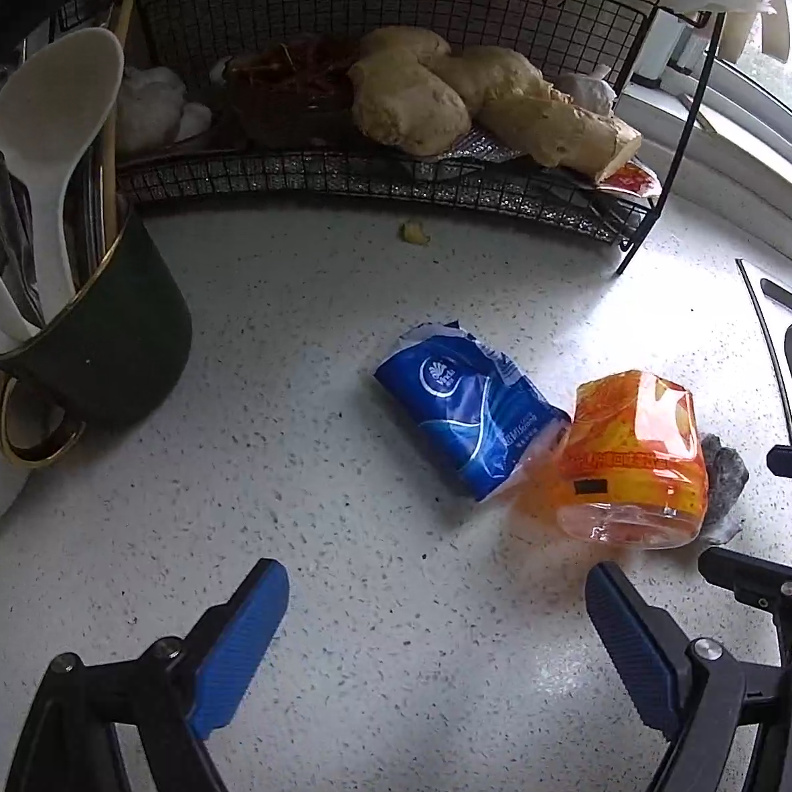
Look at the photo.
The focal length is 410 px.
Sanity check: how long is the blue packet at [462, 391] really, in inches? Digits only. 3.4
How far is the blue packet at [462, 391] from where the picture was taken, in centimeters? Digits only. 19.2
